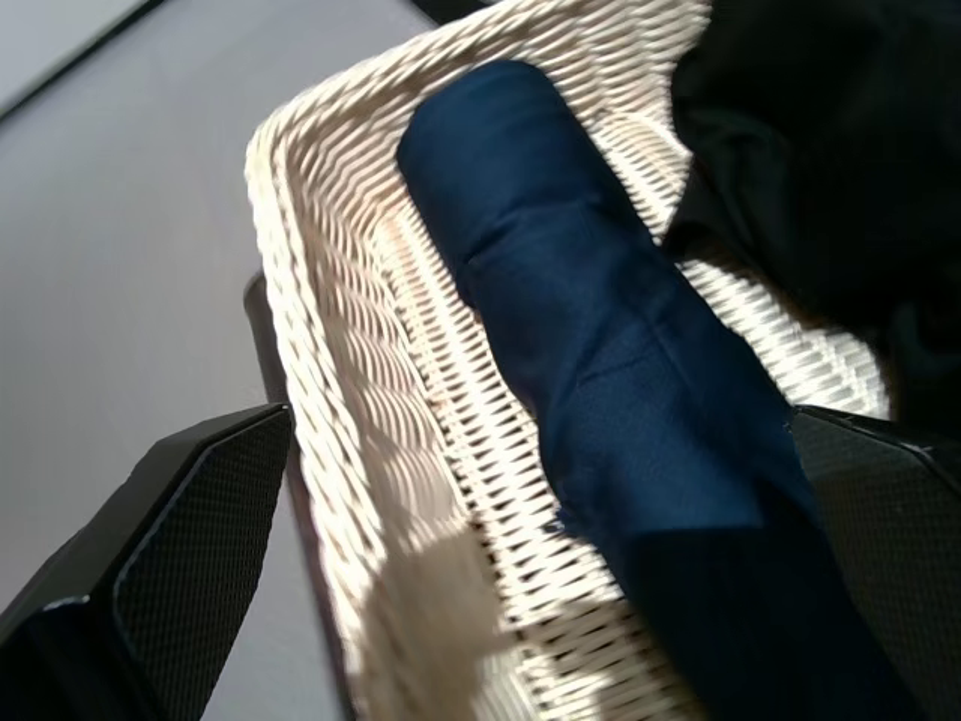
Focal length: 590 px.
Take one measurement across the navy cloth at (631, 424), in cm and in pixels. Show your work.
True size ≈ 6.5 cm
Edge pixels: (544, 467), (759, 363)
Size in the image = √((759 − 544)² + (467 − 363)²) = 239 px
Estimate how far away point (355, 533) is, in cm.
14.6
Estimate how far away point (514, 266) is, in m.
0.18
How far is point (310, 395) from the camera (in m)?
0.17
